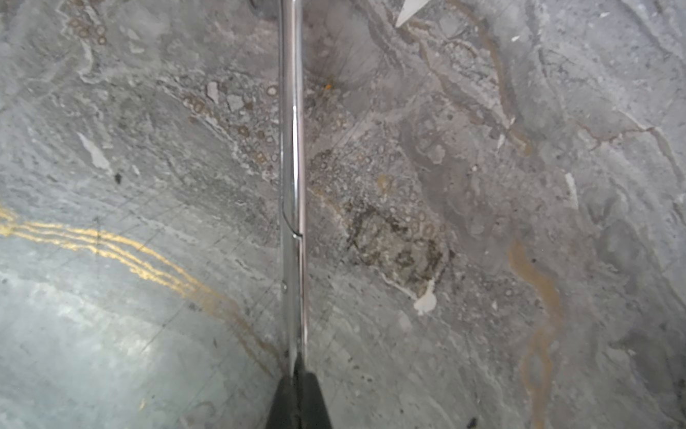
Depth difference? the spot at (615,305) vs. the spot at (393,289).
0.024m
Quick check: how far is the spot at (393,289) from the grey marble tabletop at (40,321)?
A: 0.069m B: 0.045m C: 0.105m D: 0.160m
C
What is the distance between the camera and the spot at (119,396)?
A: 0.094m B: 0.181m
A
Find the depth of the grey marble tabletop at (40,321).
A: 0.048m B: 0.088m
B
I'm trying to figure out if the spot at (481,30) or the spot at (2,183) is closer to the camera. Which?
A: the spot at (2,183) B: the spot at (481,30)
A
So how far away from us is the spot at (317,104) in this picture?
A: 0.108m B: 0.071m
A
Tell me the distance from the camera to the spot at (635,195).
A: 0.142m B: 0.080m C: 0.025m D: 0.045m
A
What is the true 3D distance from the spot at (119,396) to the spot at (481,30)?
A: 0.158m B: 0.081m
A
